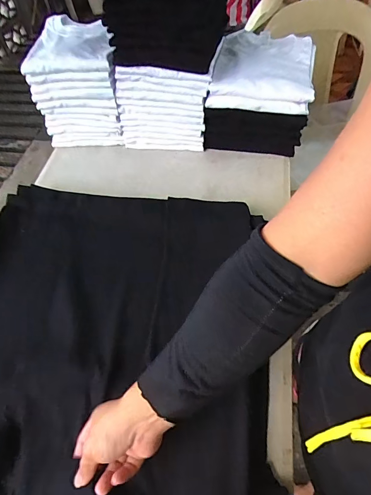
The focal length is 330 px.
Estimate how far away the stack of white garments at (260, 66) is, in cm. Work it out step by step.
Opposite edges: (210, 72), (312, 72)
Actual size ~ 23.7 cm
Apparent size = 312 - 210 = 102 px
Depth = focal length * actual size / apparent size = 330 * 23.7 / 102 = 76.7 cm
